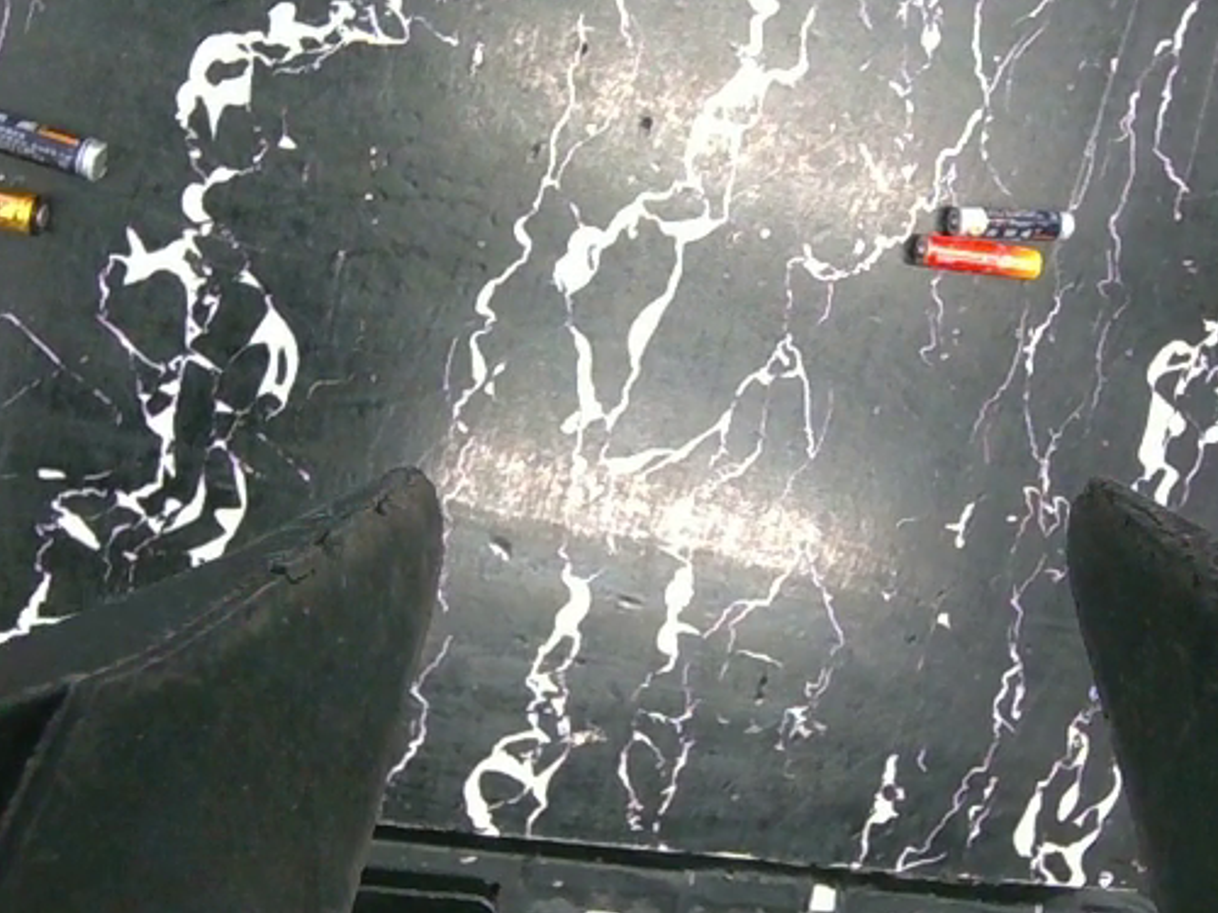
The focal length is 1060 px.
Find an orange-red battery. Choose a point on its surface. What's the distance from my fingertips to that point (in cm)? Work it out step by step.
Where the fingertips would meet: at (751, 493), depth ≈ 14.9 cm
Orange-red battery: at (956, 254), depth ≈ 34.1 cm
Forward = object depth - fingertip depth = 34.1 - 14.9 = 19.2 cm
Right of the fingertips ≈ 6.3 cm
Down from the fingertips ≈ -5.4 cm
Distance = √(forward² + right² + down²) = √(19.2² + 6.3² + (-5.4)²) = 20.9 cm
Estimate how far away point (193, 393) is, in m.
0.287
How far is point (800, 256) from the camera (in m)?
0.333
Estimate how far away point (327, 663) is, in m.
0.112
